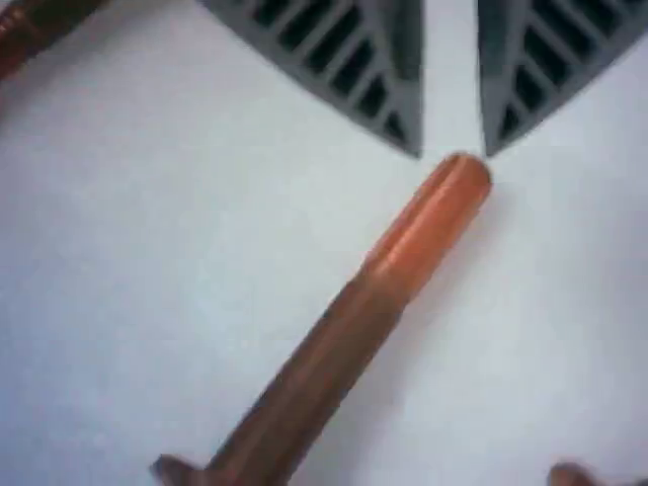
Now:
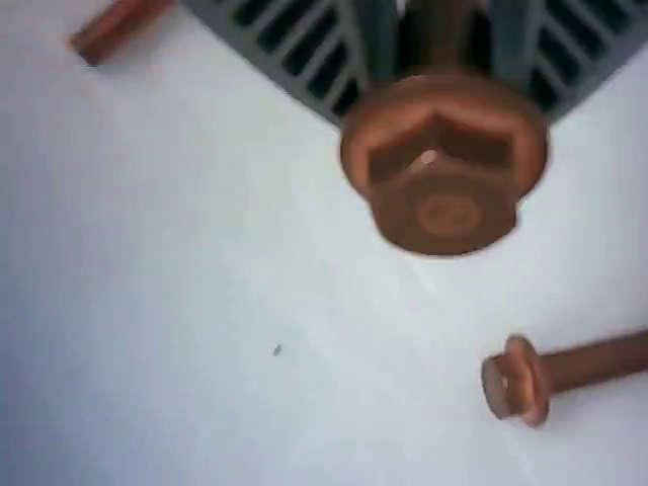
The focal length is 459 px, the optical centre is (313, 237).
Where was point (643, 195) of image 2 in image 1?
out of view
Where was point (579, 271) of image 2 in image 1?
out of view
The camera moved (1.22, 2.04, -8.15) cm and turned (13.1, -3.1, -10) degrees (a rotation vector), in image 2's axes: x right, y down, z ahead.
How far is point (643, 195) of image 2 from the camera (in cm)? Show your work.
Match in image 1: out of view, so can't triangulate
Estimated depth ~ 21.7 cm
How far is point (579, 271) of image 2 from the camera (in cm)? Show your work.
Match in image 1: out of view, so can't triangulate
Estimated depth ~ 23.1 cm
